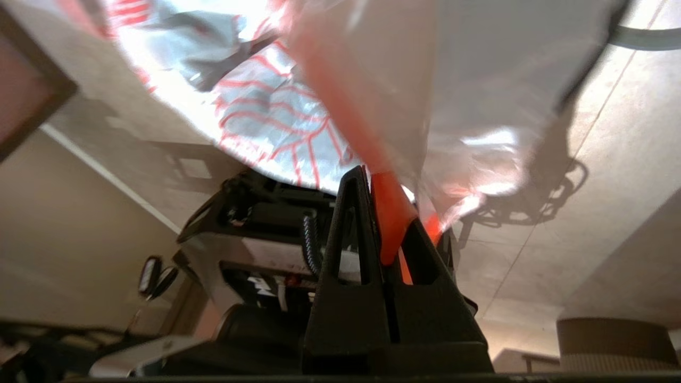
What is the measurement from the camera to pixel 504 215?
0.697 m

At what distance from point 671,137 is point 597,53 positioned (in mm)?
192

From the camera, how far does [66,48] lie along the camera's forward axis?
597 millimetres

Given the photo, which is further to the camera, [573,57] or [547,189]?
[547,189]

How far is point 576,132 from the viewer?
1.690ft

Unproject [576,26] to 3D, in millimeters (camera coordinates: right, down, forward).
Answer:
(283, -200, 405)

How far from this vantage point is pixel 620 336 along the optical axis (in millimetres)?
907

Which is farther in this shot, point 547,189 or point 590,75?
point 547,189

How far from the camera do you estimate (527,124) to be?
0.508m

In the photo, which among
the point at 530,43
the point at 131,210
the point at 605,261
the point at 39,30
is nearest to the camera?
the point at 530,43

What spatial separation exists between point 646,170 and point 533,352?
0.943 meters

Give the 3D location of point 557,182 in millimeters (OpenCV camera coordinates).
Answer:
(382, -19, 598)

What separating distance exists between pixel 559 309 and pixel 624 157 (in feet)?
1.938

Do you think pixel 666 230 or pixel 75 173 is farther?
pixel 75 173

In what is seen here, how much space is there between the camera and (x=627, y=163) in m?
0.535

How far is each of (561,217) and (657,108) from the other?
26.3 centimetres

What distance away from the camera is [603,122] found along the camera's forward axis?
0.493 m

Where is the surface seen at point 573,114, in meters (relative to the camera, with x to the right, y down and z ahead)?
(0.340, -0.114, 0.493)

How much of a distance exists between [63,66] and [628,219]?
1.100m

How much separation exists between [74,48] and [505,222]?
883 millimetres

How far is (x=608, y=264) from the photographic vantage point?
2.439 feet

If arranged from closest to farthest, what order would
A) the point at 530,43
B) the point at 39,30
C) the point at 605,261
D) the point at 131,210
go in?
1. the point at 530,43
2. the point at 39,30
3. the point at 605,261
4. the point at 131,210

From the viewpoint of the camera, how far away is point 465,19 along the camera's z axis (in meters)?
0.409
